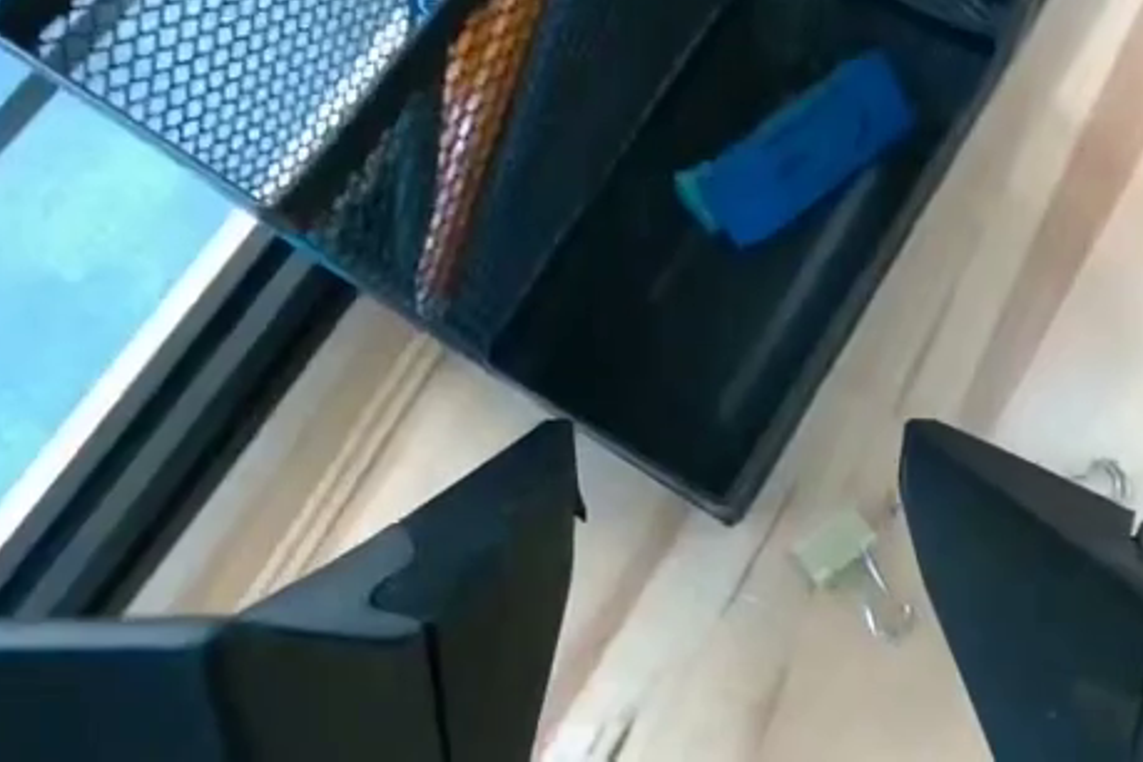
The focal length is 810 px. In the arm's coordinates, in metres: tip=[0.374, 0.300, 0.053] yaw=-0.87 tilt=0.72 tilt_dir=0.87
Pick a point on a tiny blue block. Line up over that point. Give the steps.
Tiny blue block: pixel (795, 148)
Going straight down, the gripper lands at: (776, 516)
Gap right in the picture ≈ 0.008 m
Gap up in the picture ≈ 0.078 m
Picture right, in the arm's axes = (cos(yaw), sin(yaw)) = (cos(-0.87), sin(-0.87)) = (0.645, -0.764)
Picture up, in the arm's axes = (-sin(yaw), cos(yaw)) = (0.764, 0.645)
Move = gap right × picture right + gap up × picture up = 0.008 × (0.645, -0.764) + 0.078 × (0.764, 0.645) = (0.065, 0.044) m
New position = tip + move = (0.374, 0.300) + (0.065, 0.044) = (0.439, 0.344) m
Length of the move = √(0.065² + 0.044²) = 0.078 m
Lined up before the move (within 0.02 m)? 0.078 ≥ 0.02, so no
